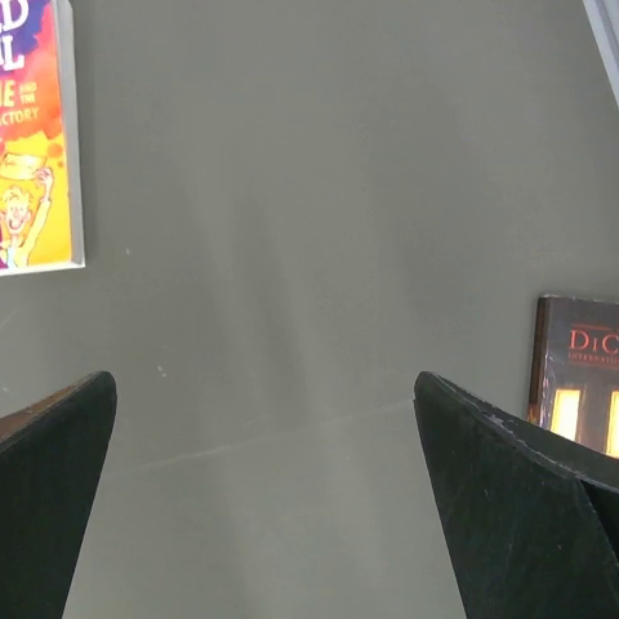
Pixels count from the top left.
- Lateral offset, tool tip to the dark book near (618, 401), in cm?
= right 21.4
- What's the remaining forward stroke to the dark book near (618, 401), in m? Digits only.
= 0.074
